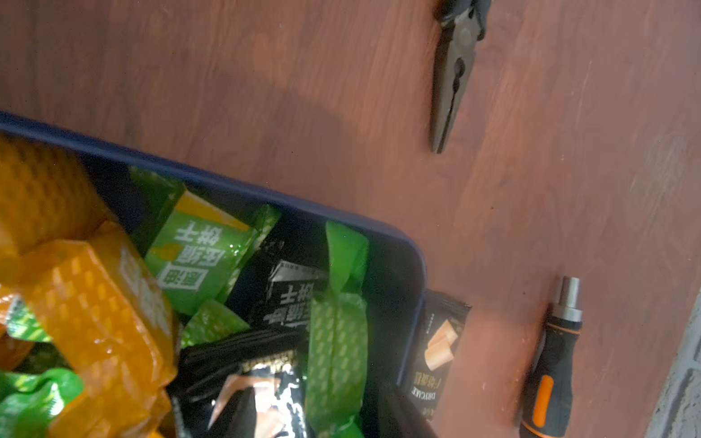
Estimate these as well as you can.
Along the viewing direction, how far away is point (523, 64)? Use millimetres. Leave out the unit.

232

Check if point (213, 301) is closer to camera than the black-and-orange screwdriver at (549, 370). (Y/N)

Y

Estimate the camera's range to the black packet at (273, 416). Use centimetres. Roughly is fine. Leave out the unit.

11

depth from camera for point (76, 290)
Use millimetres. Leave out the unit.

82

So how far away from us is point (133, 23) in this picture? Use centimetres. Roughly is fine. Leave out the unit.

11

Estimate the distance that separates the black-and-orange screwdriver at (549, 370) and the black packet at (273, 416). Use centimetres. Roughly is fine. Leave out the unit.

28

